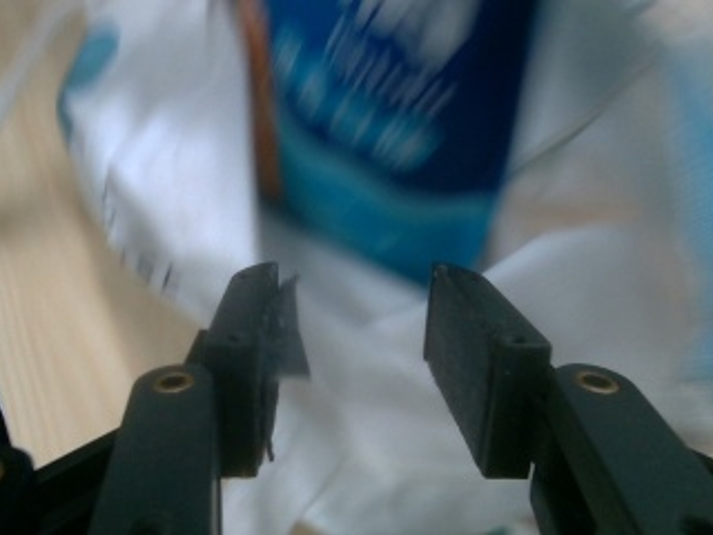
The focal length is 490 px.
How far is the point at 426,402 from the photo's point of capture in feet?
0.62

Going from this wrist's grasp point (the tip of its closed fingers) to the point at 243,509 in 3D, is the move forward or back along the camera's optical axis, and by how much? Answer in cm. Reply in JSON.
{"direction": "forward", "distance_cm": 5.4}

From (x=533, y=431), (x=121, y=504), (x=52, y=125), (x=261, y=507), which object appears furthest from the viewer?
(x=52, y=125)

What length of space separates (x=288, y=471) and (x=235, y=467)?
0.363ft

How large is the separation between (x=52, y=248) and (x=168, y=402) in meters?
0.19

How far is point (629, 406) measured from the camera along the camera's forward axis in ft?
0.22

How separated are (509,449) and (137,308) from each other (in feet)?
0.55

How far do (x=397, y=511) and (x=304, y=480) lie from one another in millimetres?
35

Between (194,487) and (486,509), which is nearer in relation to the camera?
(194,487)

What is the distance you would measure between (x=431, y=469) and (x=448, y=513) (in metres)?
0.01

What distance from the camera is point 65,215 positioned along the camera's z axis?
0.22 meters

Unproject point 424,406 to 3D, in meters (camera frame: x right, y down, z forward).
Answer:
(0.025, 0.053, 0.188)

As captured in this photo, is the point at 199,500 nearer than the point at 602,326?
Yes

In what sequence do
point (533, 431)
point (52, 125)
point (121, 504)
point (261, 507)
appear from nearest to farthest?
point (121, 504), point (533, 431), point (261, 507), point (52, 125)

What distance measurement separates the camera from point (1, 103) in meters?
0.25

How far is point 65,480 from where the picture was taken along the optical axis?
0.06 metres

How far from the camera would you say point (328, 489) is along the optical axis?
174 mm

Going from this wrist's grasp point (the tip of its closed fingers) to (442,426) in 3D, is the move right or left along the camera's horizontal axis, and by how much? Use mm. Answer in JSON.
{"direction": "right", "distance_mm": 34}

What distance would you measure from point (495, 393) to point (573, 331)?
152 millimetres

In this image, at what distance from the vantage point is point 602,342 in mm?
210

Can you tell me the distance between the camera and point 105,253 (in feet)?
0.69

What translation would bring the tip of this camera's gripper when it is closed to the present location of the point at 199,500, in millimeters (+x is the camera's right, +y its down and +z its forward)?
(-13, 17, -66)

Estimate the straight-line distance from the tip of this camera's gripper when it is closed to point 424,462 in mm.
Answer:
98

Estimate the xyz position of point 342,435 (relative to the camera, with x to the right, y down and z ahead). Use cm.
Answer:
(-0.6, 6.3, 18.3)

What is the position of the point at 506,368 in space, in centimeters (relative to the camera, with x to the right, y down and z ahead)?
(2.2, 1.5, 7.4)

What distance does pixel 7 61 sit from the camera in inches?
10.53
